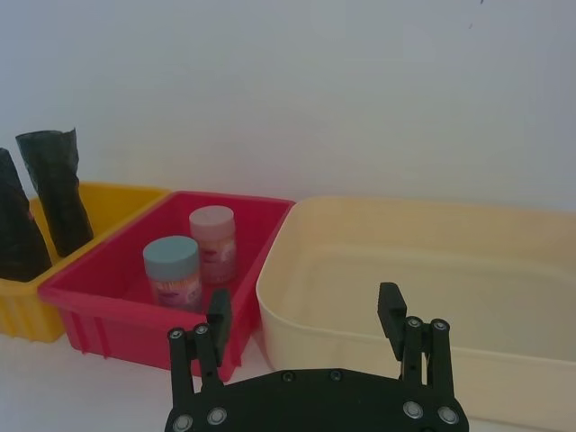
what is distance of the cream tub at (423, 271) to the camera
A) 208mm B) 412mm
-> B
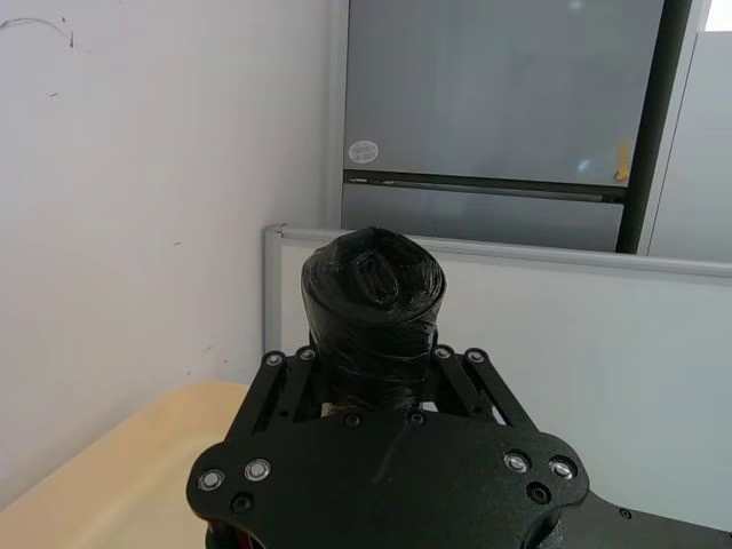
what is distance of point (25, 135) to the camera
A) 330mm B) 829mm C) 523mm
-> A
